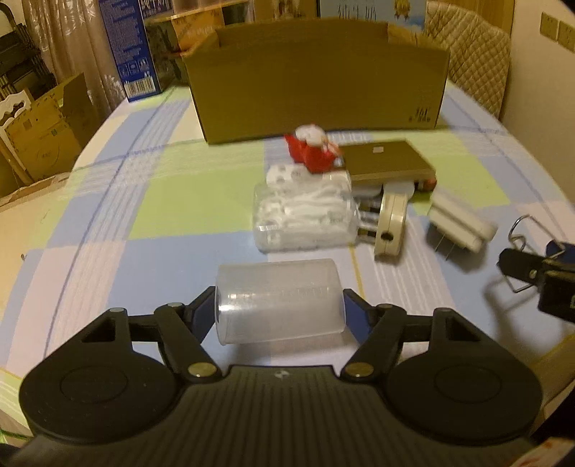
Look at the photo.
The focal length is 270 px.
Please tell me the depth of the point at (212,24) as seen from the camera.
0.40 meters.
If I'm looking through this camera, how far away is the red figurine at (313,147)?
Close to 0.24 meters.
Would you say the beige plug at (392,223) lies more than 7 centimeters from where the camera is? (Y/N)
Y
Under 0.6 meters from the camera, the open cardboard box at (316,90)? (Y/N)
Y
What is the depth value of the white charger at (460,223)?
Approximately 0.17 meters.
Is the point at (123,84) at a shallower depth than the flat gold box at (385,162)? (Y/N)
N
